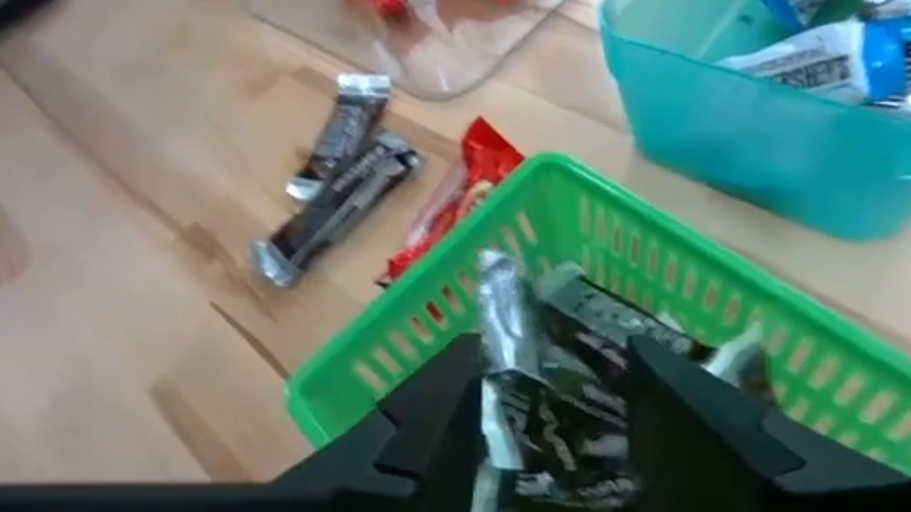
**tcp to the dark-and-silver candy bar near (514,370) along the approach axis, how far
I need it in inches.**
2.0 inches

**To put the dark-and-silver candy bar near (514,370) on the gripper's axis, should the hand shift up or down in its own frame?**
down

